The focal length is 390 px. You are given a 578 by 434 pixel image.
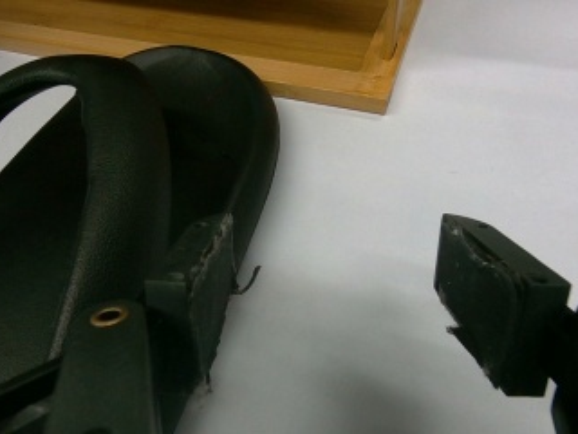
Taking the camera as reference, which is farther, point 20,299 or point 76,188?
point 76,188

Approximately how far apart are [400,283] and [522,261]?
7.4cm

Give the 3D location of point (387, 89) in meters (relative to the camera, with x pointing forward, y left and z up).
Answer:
(0.198, -0.050, 0.065)

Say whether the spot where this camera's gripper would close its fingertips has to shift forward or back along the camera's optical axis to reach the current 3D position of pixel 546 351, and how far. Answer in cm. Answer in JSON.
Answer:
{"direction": "back", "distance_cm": 4.3}

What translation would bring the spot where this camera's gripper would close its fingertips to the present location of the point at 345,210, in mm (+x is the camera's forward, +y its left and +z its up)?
(55, -12, 9)

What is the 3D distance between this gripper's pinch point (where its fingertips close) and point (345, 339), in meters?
0.043

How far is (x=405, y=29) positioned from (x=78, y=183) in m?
0.195

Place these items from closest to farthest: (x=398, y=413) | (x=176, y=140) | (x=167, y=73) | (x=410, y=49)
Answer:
(x=398, y=413)
(x=176, y=140)
(x=167, y=73)
(x=410, y=49)

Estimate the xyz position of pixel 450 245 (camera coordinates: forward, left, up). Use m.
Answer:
(0.093, -0.039, -0.007)

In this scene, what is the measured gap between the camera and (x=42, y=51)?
0.260 m

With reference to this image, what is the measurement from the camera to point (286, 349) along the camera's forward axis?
0.135m

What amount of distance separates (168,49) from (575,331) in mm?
214

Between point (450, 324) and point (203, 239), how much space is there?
9.6 centimetres

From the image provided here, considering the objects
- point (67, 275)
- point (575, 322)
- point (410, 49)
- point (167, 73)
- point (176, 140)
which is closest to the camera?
point (575, 322)

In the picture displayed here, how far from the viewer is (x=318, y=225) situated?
0.538 ft

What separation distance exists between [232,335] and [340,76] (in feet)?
0.467

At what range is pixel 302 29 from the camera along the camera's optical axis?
247mm

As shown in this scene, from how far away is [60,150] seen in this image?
0.576ft

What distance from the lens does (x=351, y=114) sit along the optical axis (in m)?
0.202

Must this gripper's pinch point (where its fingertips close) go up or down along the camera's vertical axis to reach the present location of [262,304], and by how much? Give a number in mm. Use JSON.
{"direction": "down", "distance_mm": 26}

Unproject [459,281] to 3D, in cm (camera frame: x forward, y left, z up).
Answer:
(8.8, -3.9, -1.5)

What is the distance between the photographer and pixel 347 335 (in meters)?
0.136

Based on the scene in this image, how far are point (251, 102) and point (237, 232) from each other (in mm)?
75

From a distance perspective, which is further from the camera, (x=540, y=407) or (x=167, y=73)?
(x=167, y=73)

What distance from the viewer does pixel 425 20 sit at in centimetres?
25.1

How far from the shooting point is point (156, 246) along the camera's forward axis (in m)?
0.110

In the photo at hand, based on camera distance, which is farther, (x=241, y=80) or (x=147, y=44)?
(x=147, y=44)
